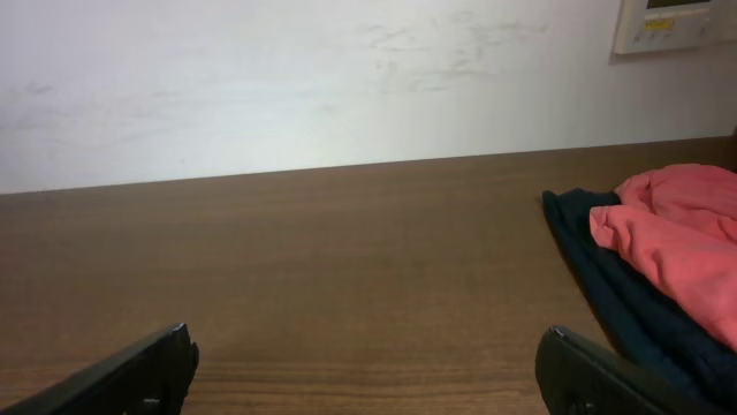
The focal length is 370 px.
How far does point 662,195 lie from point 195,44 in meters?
0.626

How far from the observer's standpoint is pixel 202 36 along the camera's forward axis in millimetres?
529

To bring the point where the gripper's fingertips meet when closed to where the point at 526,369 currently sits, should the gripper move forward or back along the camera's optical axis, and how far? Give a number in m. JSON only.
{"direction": "forward", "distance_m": 0.177}

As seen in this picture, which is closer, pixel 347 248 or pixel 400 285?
pixel 400 285

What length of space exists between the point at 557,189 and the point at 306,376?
39.5 cm

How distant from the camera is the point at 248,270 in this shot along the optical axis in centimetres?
40.9

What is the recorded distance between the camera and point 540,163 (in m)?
0.567

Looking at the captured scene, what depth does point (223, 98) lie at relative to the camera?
1.885 ft

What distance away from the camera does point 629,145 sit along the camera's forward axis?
1.932ft

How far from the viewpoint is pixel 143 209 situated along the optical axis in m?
0.564

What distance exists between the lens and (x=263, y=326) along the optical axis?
334 mm

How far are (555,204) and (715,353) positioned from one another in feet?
0.751

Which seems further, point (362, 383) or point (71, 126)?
point (71, 126)

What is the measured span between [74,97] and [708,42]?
92.9cm

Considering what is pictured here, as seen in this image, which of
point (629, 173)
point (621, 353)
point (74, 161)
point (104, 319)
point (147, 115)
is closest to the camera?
point (621, 353)

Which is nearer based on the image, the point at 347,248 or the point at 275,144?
the point at 347,248

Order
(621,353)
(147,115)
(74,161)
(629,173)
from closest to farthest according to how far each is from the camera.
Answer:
1. (621,353)
2. (629,173)
3. (147,115)
4. (74,161)

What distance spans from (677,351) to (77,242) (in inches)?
25.59

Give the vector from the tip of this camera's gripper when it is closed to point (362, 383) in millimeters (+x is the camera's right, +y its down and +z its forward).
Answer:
(-2, 96, 181)

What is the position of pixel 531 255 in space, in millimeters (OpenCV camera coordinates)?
(171, 50, 383)

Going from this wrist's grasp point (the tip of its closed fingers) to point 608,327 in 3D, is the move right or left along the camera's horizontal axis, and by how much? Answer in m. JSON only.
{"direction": "right", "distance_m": 0.193}

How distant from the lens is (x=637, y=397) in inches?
2.45

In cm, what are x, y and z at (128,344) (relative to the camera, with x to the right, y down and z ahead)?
(-21.3, 12.3, 33.3)

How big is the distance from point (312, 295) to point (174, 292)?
0.150 m

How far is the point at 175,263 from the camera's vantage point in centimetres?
43.4

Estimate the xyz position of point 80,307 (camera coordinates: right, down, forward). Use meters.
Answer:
(-0.294, 0.104, 0.382)

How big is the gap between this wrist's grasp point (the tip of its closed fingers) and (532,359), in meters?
0.237
